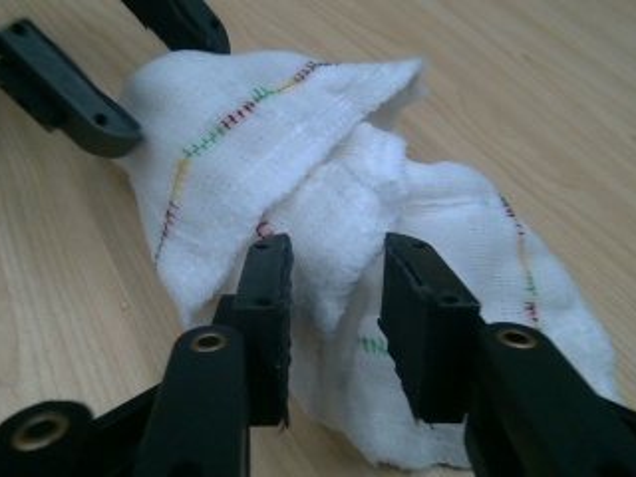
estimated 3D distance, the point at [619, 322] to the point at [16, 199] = 237 mm
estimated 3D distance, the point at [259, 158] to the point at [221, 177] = 12 mm
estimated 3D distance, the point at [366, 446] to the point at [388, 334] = 30 mm
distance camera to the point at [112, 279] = 150 mm
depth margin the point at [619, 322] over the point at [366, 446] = 67 mm
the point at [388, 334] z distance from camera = 93 mm
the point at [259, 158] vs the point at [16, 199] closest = the point at [259, 158]
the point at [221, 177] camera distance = 123 mm
